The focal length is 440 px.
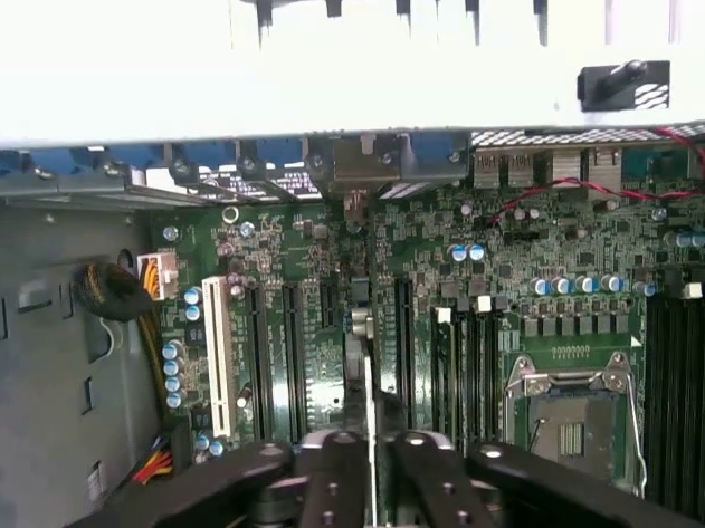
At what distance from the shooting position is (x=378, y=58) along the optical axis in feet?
0.292

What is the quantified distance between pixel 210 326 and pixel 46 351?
3.13 inches

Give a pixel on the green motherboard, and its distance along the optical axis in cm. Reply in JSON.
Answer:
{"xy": [429, 275], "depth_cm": 24.5}

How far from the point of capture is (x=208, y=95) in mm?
88

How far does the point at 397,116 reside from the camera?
0.090m

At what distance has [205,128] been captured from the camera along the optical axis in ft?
0.292

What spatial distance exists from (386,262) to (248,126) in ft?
0.531

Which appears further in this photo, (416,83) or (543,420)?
(543,420)

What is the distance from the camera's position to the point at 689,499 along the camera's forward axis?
256mm

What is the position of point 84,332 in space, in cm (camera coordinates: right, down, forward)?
(-11.6, 2.9, 18.8)

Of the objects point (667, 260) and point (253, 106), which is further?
point (667, 260)

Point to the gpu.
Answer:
(364, 387)

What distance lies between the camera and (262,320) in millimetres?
243

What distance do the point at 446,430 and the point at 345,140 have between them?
186mm

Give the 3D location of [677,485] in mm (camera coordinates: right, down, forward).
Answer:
(191, 130, 255)

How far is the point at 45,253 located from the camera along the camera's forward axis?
0.164 m

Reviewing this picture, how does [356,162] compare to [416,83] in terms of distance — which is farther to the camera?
[356,162]

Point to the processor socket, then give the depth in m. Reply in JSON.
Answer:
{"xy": [570, 414], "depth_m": 0.251}

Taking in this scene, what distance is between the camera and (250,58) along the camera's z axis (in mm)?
88

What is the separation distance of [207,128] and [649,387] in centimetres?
27.9
